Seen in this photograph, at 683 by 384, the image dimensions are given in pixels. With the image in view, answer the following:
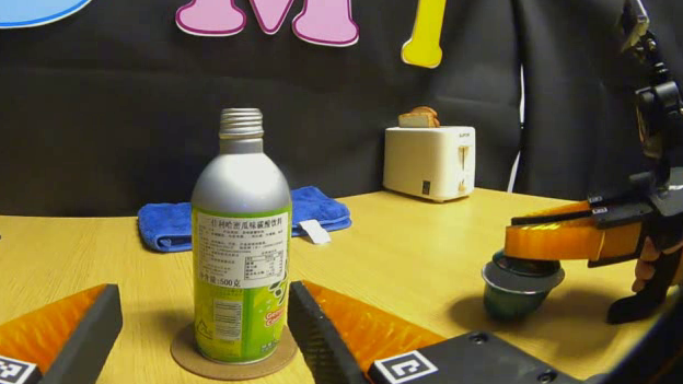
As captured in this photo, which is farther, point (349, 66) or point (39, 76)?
point (349, 66)

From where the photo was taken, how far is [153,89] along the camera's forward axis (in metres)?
0.38

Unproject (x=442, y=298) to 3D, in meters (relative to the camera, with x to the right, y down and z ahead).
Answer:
(0.096, 0.106, 0.290)

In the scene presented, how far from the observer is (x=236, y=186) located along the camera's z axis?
0.16 metres

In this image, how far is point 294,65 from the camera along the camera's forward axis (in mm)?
480

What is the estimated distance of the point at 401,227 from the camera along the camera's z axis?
486 mm

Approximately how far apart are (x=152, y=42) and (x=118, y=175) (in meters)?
0.21

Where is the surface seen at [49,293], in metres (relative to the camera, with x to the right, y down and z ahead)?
(-0.225, 0.115, 0.208)

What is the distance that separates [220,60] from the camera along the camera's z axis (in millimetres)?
412

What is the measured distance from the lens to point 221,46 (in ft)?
1.32

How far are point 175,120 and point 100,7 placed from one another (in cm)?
20.1

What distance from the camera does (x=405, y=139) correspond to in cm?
63.4

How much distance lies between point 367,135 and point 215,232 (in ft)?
1.61

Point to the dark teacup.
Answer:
[518, 290]

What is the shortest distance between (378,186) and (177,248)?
430 mm

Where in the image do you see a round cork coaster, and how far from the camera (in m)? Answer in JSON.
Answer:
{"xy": [234, 367], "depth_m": 0.183}

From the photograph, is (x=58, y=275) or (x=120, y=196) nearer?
(x=58, y=275)

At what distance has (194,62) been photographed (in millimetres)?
392

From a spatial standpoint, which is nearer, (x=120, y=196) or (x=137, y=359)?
(x=137, y=359)
